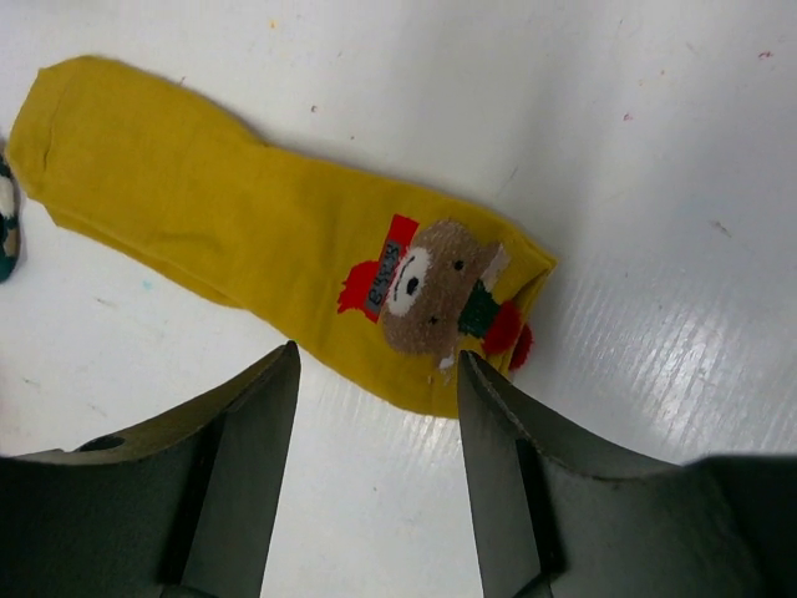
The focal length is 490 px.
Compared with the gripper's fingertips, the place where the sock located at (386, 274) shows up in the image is higher.
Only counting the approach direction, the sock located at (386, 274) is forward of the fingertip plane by 0.051 meters.
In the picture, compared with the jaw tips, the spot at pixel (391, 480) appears lower.
